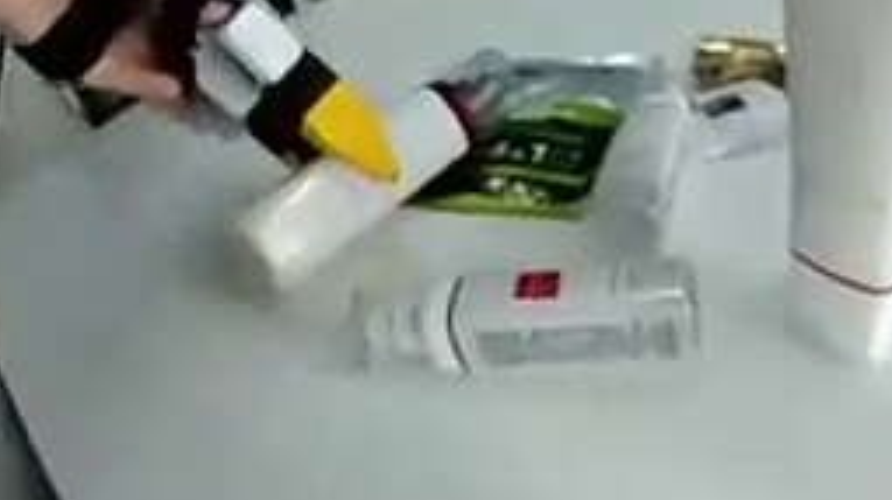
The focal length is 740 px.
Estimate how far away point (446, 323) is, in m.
0.253
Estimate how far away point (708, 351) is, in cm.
25.2
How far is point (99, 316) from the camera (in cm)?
34.6
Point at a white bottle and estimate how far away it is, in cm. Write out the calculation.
Location: (543, 316)
Edge pixels: (362, 328), (697, 308)
Size in pixels = sqrt((697 - 362)^2 + (328 - 308)^2) = 336 px
Real size ≈ 11.9 cm
Depth = focal length * real size / size in pixels = 740 * 11.9 / 336 = 26.2 cm
